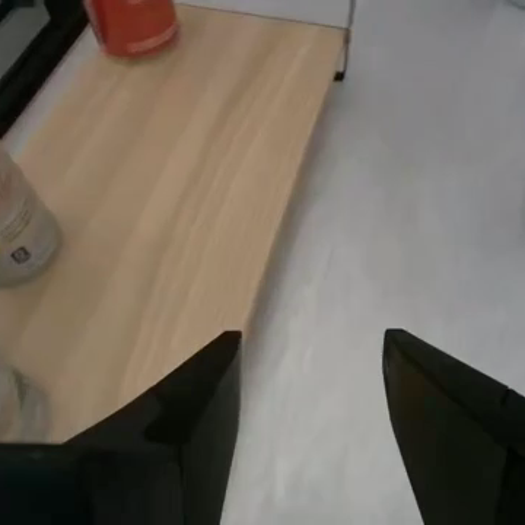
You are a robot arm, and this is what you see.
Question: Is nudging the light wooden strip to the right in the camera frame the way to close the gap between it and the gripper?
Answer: Yes

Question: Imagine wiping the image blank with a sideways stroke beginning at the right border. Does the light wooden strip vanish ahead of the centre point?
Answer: No

